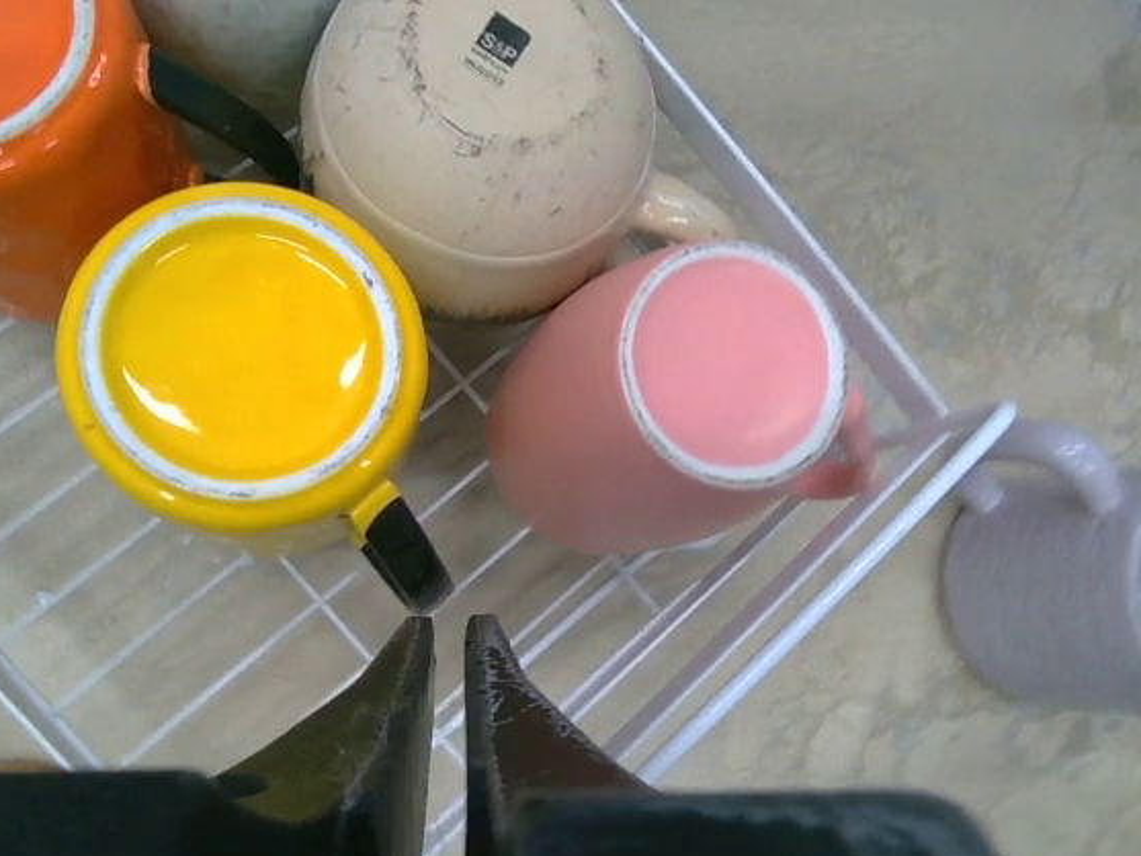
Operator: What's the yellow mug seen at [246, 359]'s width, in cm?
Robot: 8.2 cm
